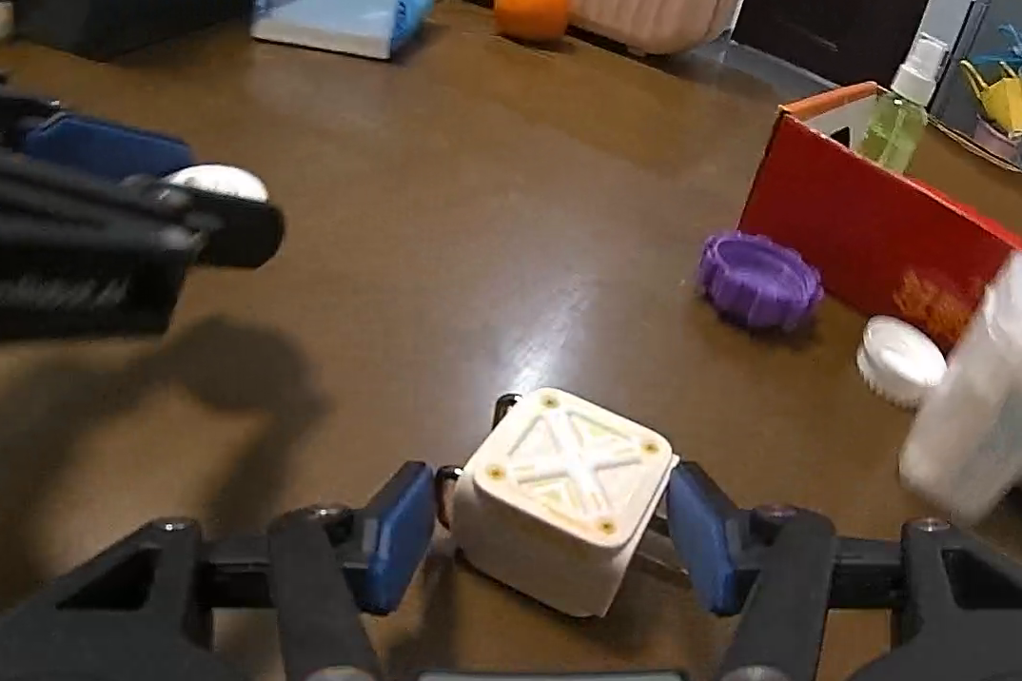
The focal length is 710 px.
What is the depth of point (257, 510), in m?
0.17
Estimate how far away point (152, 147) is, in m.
0.17
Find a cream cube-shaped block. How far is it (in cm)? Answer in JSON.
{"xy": [565, 511], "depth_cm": 13.4}
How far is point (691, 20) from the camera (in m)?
0.57
